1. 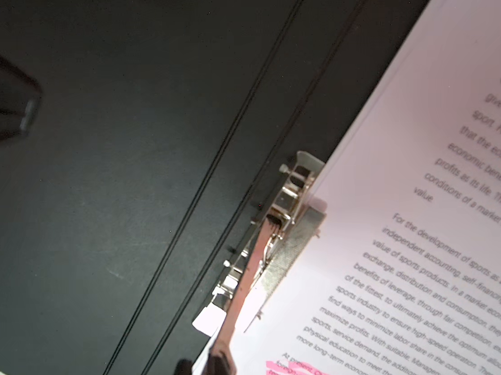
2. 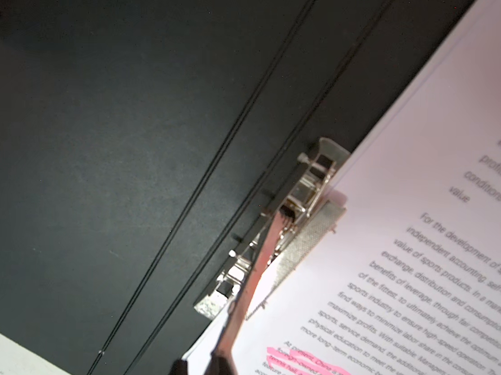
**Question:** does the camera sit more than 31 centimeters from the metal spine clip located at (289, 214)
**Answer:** No.

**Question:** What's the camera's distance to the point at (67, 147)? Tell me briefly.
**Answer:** Roughly 12.2 centimeters from the viewpoint.

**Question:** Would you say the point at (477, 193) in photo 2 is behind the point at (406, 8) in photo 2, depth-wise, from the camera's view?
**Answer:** Yes.

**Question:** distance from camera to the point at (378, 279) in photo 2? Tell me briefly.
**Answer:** Maybe 14.4 centimeters.

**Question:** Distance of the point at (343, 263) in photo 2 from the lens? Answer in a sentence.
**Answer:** The camera is 14.1 centimeters from the point at (343, 263) in photo 2.

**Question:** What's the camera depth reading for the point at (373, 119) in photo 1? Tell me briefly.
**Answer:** About 13.4 centimeters.

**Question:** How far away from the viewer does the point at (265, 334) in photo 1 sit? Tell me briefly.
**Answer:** Approximately 15.9 centimeters.

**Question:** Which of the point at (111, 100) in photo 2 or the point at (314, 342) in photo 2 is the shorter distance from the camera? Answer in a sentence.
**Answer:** The point at (111, 100) in photo 2 is closer.

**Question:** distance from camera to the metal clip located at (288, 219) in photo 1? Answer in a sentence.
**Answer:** The depth is 14.3 centimeters.

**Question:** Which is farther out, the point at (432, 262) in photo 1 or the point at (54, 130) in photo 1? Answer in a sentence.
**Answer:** The point at (432, 262) in photo 1, it's more distant.

